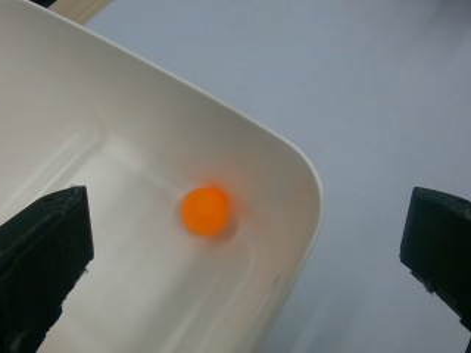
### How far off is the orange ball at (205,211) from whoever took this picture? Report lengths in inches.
Approximately 10.4 inches.

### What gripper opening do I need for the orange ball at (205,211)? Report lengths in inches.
Just about 1.6 inches.

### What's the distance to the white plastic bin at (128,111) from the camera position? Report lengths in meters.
That's 0.251 meters.

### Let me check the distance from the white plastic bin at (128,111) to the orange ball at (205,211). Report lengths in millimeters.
approx 100 millimeters

